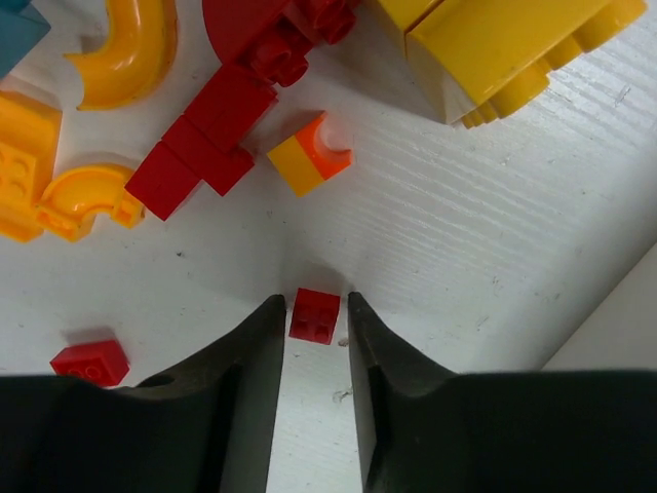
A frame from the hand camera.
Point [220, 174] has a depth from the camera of 11.9 cm.
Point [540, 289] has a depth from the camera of 14.4 cm.
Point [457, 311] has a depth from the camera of 15.0 cm.
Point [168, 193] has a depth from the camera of 12.2 cm.
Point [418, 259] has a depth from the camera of 14.2 cm.
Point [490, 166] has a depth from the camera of 12.7 cm.
